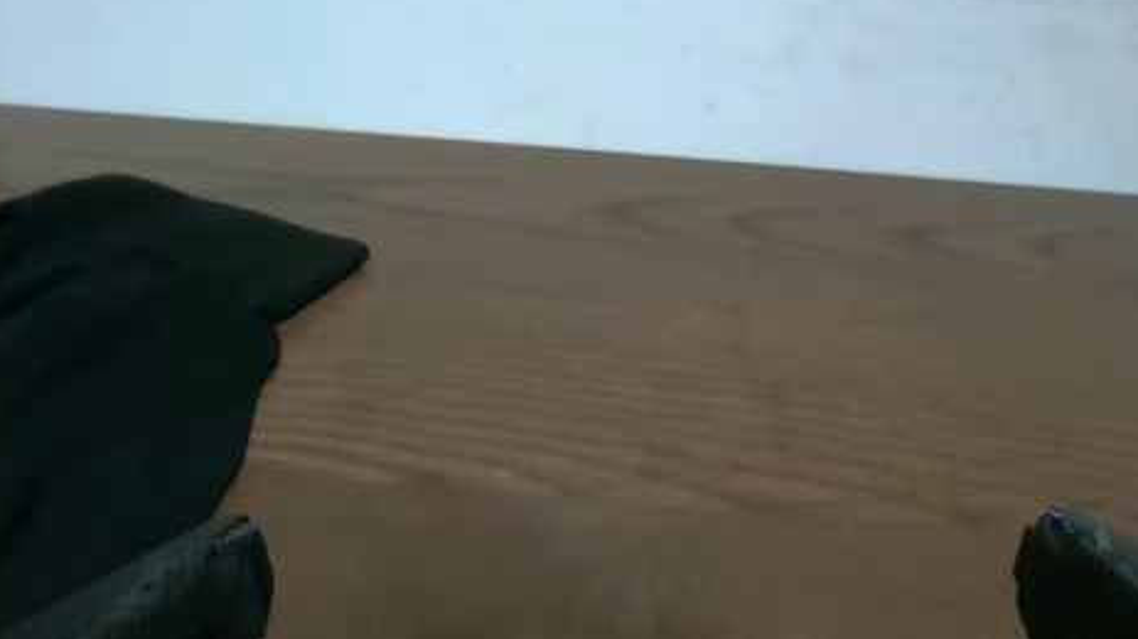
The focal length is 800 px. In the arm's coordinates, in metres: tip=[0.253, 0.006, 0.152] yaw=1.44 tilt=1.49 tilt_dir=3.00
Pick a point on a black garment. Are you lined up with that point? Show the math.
Black garment: pixel (72, 389)
Spot straight below the gripper: below the picture
Error right in the picture ≈ -0.232 m
Error up in the picture ≈ 0.201 m
Picture right, in the arm's axes = (cos(yaw), sin(yaw)) = (cos(1.44), sin(1.44)) = (0.130, 0.991)
Picture up, in the arm's axes = (-sin(yaw), cos(yaw)) = (-0.991, 0.130)
Move = error right × picture right + error up × picture up = -0.232 × (0.130, 0.991) + 0.201 × (-0.991, 0.130) = (-0.229, -0.204) m
Goal = tip + move = (0.253, 0.006) + (-0.229, -0.204) = (0.024, -0.198) m
Distance to move = √((-0.229)² + (-0.204)²) = 0.307 m
Lined up (within 0.02 m)? 0.307 ≥ 0.02, so no
